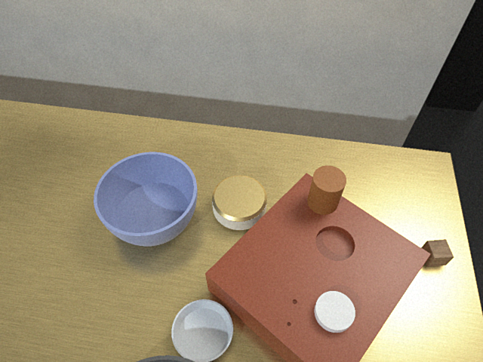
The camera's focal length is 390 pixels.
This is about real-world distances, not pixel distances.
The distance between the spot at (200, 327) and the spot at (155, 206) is 20.3 centimetres.
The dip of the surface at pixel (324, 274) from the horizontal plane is 0 degrees.
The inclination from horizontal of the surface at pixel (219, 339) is 0 degrees.
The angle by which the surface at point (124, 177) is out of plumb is 14 degrees.
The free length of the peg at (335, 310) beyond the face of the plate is 1.1 centimetres.
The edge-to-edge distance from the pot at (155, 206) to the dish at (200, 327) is 9.5 centimetres.
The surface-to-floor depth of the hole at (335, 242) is 1.2 centimetres.
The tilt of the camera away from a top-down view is 36 degrees.
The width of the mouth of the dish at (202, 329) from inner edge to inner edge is 7.4 centimetres.
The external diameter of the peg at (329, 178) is 4.4 centimetres.
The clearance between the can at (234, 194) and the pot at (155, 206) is 2.4 centimetres.
